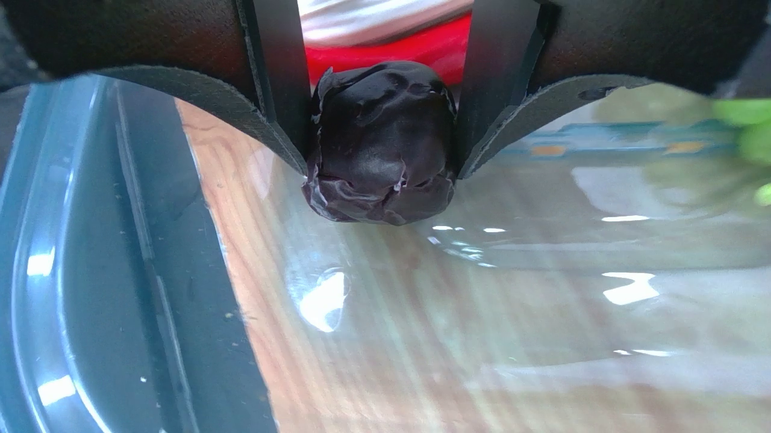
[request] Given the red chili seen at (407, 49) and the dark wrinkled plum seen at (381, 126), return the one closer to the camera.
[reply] dark wrinkled plum
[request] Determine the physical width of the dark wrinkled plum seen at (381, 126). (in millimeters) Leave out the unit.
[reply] 46
